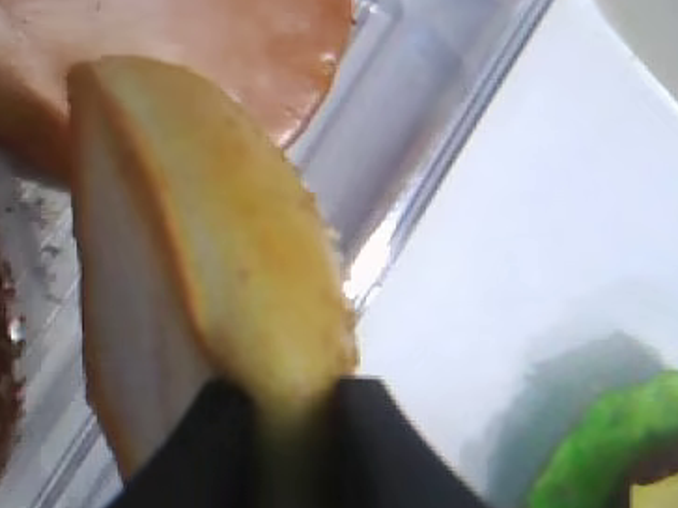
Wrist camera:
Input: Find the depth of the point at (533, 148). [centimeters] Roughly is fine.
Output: 28 cm
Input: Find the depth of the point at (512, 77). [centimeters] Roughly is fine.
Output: 27 cm
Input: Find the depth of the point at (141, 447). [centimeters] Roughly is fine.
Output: 14 cm
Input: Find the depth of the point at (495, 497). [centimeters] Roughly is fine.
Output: 28 cm
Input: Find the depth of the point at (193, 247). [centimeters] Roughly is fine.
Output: 11 cm
